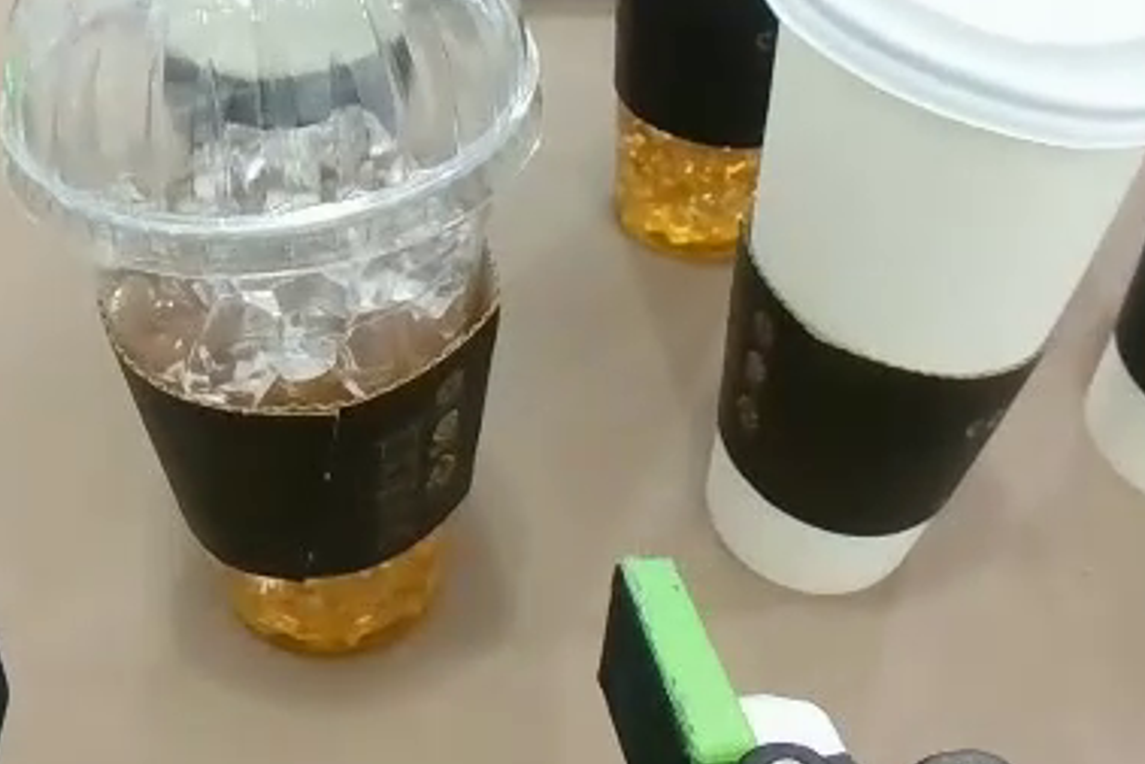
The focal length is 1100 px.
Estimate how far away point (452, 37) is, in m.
0.156
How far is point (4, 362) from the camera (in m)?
0.328
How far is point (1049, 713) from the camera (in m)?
0.230
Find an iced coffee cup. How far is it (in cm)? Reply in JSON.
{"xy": [271, 74], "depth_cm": 14.6}
